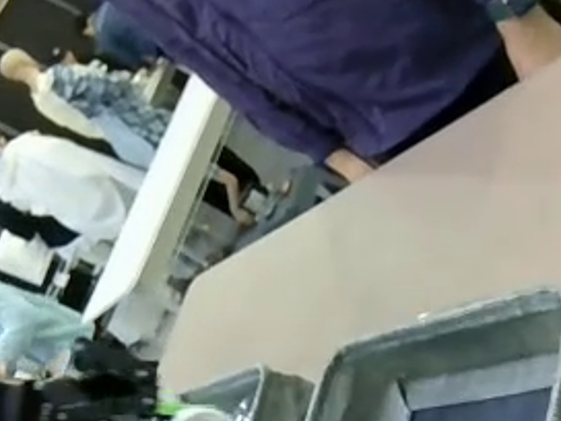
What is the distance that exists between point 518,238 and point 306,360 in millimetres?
337

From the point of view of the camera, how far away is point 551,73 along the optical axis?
692 millimetres

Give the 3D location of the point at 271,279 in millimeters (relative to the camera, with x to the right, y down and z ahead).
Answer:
(-13, 100, 1092)

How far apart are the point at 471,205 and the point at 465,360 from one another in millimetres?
189

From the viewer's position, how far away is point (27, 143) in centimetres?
394.6

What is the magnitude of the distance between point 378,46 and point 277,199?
2057mm

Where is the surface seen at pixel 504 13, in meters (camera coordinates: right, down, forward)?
(0.234, -0.207, 0.747)

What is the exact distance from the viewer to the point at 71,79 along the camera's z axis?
367.7 centimetres

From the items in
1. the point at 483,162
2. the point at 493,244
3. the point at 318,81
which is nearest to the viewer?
the point at 493,244

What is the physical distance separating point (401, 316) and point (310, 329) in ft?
0.651

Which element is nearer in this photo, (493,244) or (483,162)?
(493,244)

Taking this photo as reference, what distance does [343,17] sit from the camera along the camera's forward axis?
822mm

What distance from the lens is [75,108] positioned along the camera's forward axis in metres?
3.746

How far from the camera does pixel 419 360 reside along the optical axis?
0.604m

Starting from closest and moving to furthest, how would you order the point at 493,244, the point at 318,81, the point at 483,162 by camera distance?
the point at 493,244 < the point at 483,162 < the point at 318,81

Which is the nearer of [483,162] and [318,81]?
[483,162]

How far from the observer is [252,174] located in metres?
3.853

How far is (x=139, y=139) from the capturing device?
3735mm

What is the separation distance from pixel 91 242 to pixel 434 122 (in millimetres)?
3606

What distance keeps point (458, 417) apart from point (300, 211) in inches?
83.19

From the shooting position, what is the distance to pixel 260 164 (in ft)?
12.684

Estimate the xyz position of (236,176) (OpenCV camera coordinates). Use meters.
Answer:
(-0.223, -0.176, 3.838)
